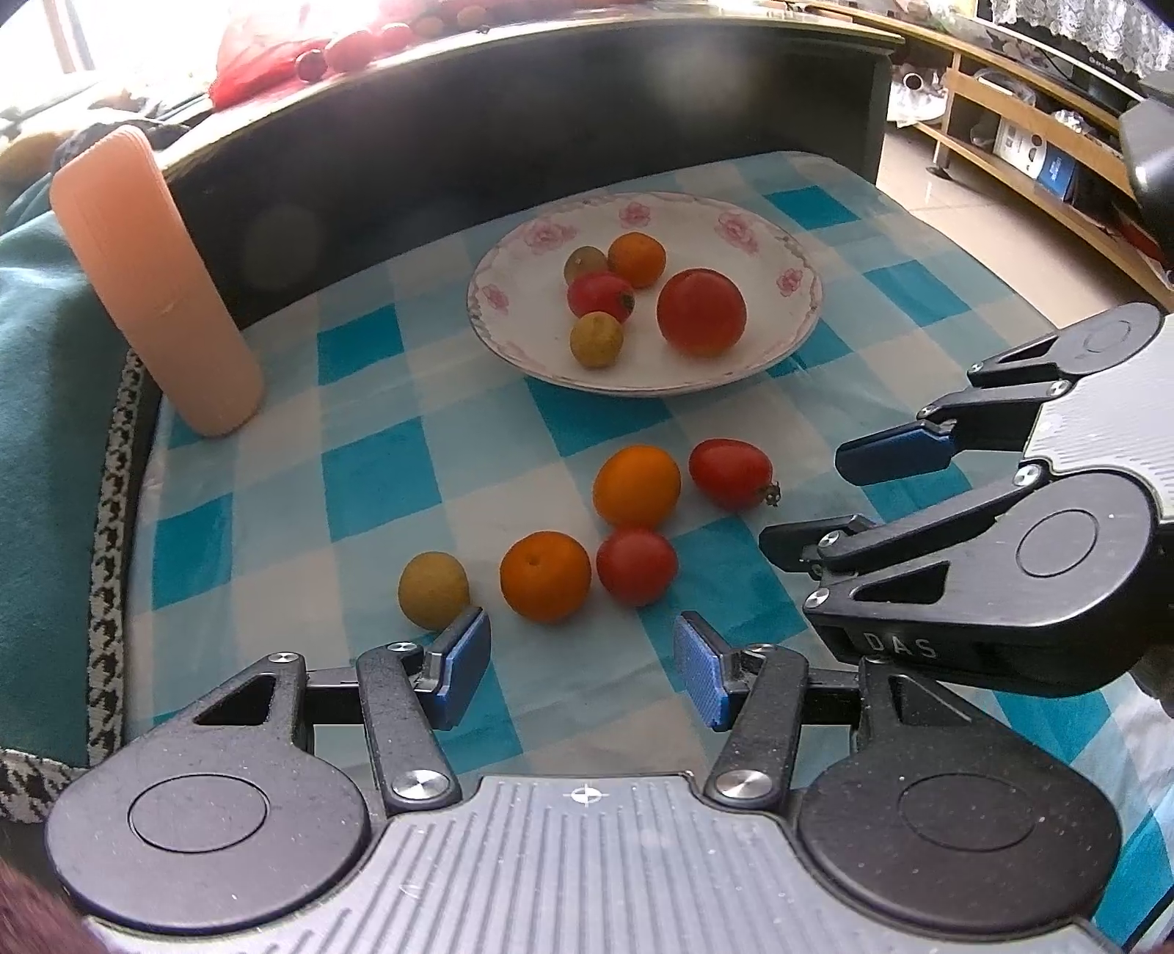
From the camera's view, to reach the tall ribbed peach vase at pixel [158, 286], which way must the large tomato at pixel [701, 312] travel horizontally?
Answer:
left
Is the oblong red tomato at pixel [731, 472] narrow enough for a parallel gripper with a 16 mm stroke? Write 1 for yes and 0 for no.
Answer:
0
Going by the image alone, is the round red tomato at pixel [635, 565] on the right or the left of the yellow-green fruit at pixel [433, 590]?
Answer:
right
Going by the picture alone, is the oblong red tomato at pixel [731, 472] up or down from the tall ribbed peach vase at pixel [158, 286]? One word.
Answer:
down
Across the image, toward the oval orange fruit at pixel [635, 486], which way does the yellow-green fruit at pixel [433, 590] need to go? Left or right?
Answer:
right
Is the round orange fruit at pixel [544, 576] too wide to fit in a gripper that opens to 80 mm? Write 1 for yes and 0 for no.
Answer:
0
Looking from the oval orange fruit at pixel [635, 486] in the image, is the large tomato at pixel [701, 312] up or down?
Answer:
up
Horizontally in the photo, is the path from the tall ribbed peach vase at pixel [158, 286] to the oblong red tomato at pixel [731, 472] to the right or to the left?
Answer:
right
